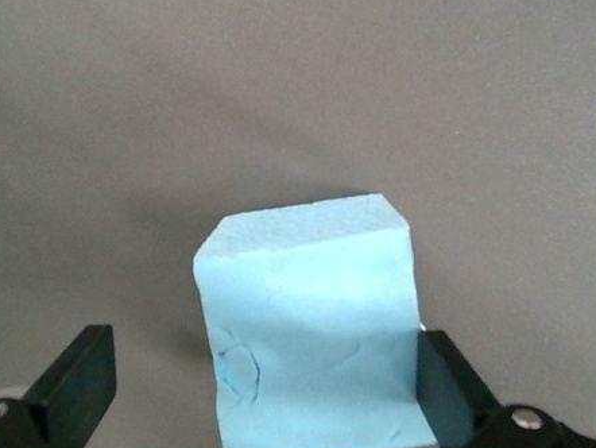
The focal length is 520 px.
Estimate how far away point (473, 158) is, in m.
0.189
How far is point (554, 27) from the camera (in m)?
0.183
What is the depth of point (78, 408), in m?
0.128
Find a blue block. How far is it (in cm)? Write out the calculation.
Pixel: (306, 285)
Opposite edges: (210, 347), (419, 317)
Size in the image = sqrt((419 - 210)**2 + (347 - 317)**2) = 211 px
Actual size ~ 5.7 cm
Depth = focal length * actual size / size in the image = 520 * 5.7 / 211 = 14.0 cm
